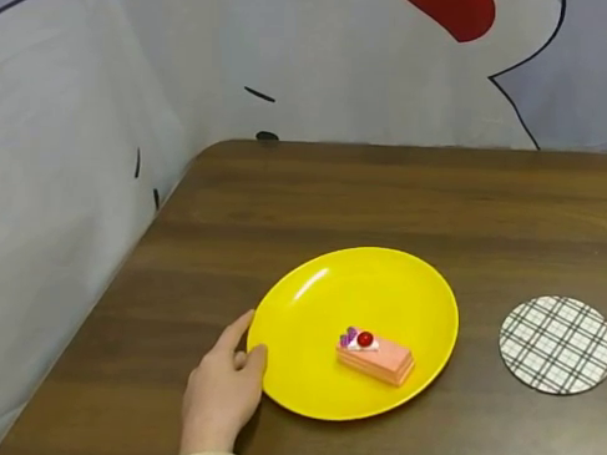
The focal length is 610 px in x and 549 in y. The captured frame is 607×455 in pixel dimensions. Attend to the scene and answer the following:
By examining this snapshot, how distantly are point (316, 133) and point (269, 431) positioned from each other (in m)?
0.44

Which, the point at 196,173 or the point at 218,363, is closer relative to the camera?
the point at 218,363

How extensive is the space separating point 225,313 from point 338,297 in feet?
0.45

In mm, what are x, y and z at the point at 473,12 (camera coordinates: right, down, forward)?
(179, -258, 621)

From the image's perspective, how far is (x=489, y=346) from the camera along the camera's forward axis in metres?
0.58

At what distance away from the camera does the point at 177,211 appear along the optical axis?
0.82m

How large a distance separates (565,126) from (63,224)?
1.901 feet

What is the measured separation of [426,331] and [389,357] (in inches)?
1.92

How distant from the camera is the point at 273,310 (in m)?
0.63

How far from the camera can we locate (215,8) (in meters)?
0.73

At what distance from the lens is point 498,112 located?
732 mm

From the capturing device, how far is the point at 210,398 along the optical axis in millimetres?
537

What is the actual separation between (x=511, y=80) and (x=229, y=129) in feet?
1.29

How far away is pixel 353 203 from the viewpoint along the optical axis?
76.4 centimetres

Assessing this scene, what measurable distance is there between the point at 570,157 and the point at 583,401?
36.3cm

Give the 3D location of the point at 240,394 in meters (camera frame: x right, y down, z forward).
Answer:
(-0.045, 0.146, 0.543)

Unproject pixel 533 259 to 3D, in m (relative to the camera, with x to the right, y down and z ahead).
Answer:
(0.247, 0.043, 0.640)

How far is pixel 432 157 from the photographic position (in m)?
0.81

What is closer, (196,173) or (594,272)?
(594,272)

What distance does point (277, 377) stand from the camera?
597 mm
